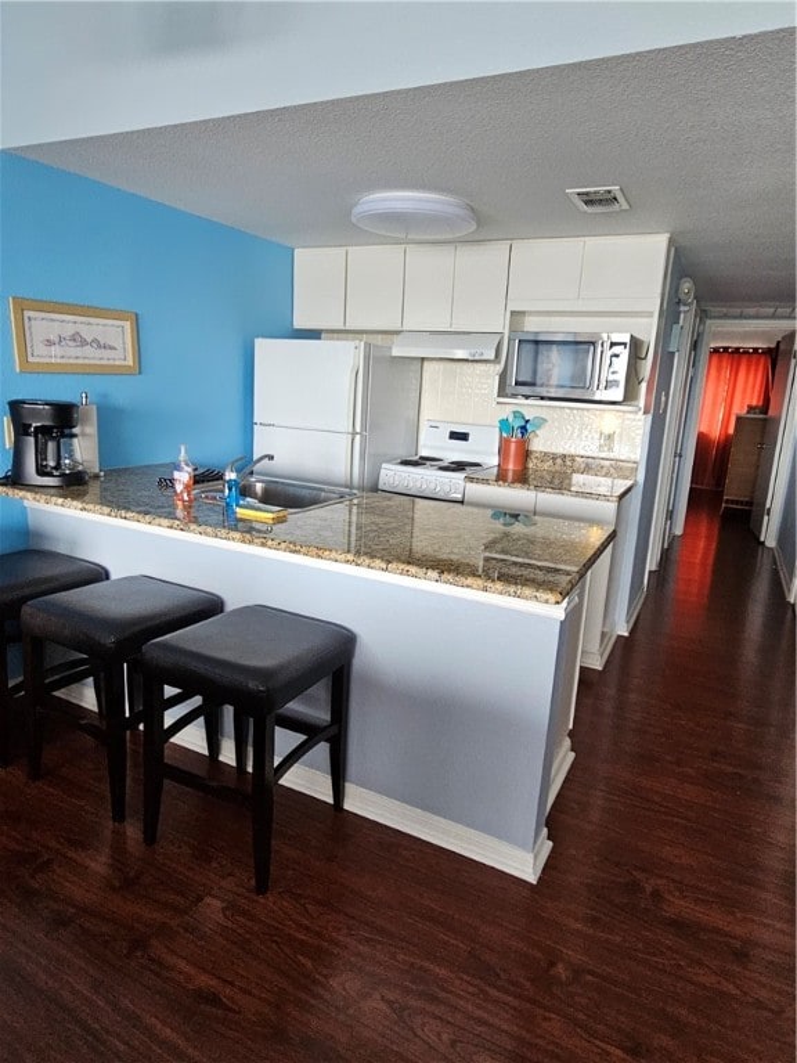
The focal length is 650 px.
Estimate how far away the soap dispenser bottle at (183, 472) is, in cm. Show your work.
Endpoints: (183, 444), (183, 506)
Actual size: about 22.4 cm
Size in the image = 506 - 444 = 62 px
Distance = focal length * actual size / size in the image = 650 * 22.4 / 62 = 234.8 cm
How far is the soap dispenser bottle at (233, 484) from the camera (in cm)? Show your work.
Endpoints: (231, 462), (232, 512)
Actual size: about 18.1 cm
Size in the image = sqrt((232 - 231)^2 + (512 - 462)^2) = 50 px
Distance = focal length * actual size / size in the image = 650 * 18.1 / 50 = 235.3 cm
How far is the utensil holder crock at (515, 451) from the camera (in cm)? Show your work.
Endpoints: (513, 437), (513, 472)
Actual size: about 21.2 cm
Size in the image = 472 - 437 = 35 px
Distance = focal length * actual size / size in the image = 650 * 21.2 / 35 = 393.7 cm
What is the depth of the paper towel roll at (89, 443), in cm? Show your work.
Endpoints: (88, 403), (91, 475)
Actual size: about 30.8 cm
Size in the image = sqrt((91 - 88)^2 + (475 - 403)^2) = 72 px
Distance = focal length * actual size / size in the image = 650 * 30.8 / 72 = 278.1 cm
